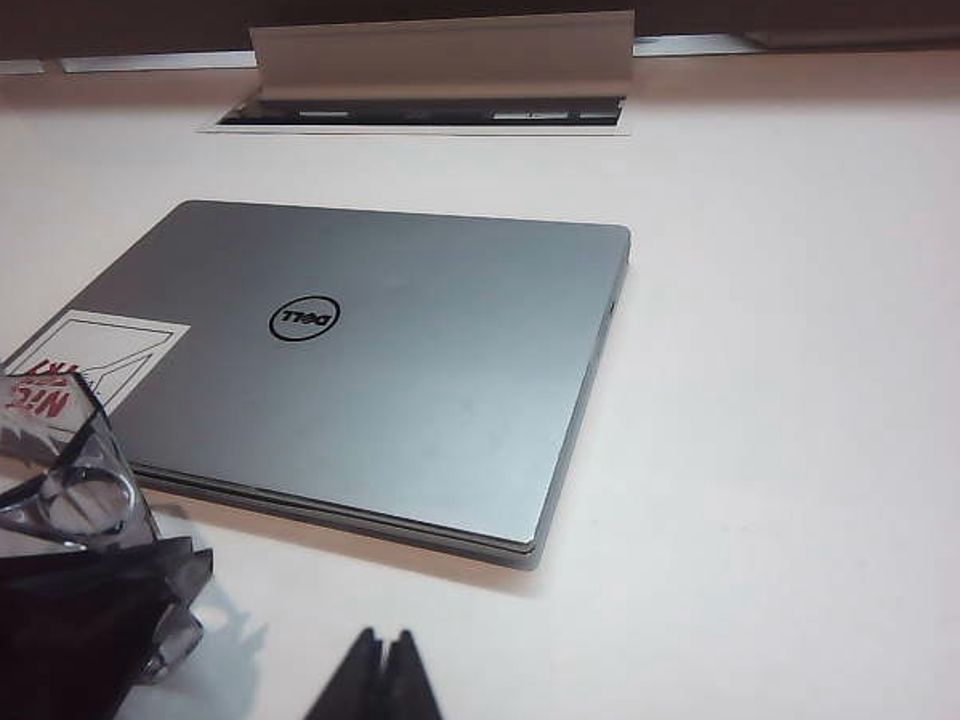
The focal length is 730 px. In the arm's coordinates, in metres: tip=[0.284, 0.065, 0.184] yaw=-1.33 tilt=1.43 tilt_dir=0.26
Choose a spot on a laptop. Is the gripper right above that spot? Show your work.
Laptop: at (367, 371)
Going straight down, the gripper lands: below the picture
Offset right in the picture ≈ -0.057 m
Offset up in the picture ≈ 0.231 m
Picture right, in the arm's axes = (cos(yaw), sin(yaw)) = (cos(-1.33), sin(-1.33)) = (0.238, -0.971)
Picture up, in the arm's axes = (-sin(yaw), cos(yaw)) = (0.971, 0.238)
Move = offset right * picture right + offset up * picture up = -0.057 * (0.238, -0.971) + 0.231 * (0.971, 0.238) = (0.211, 0.110) m
Target = tip + move = (0.284, 0.065) + (0.211, 0.110) = (0.495, 0.175) m
Distance to move = sqrt(0.211^2 + 0.110^2) = 0.238 m
Lined up (within 0.02 m)? 0.238 >= 0.02, so no
